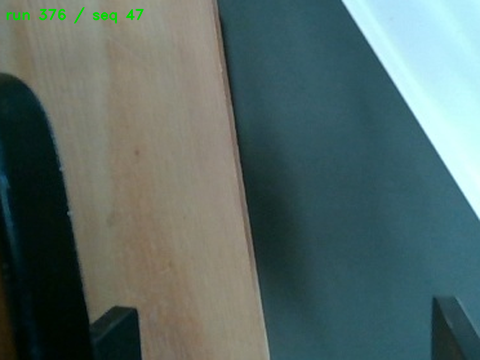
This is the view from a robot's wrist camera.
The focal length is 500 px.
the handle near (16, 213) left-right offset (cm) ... 5 left
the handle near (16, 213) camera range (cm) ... 9
